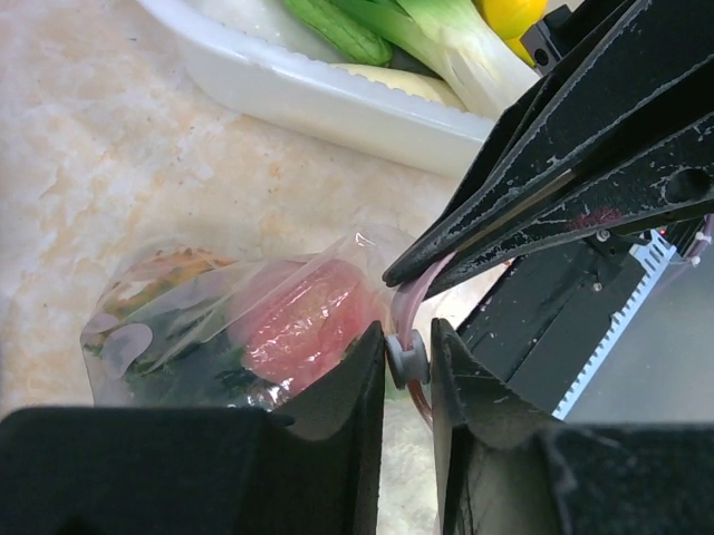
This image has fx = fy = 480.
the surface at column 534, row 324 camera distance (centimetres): 43.8
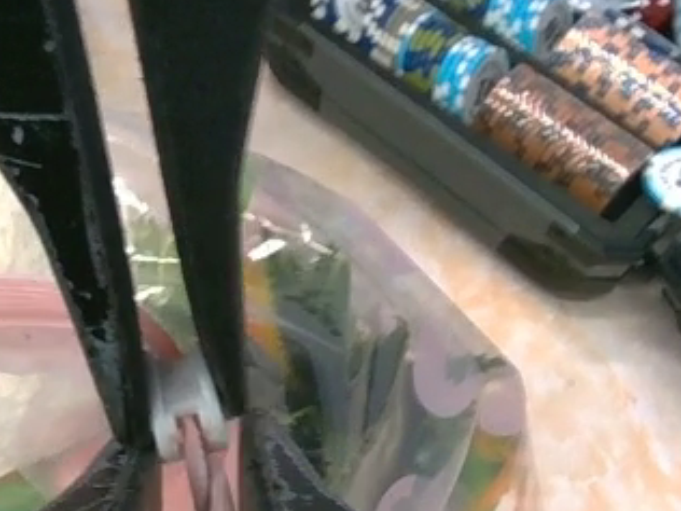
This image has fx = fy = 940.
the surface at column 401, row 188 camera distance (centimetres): 46.3
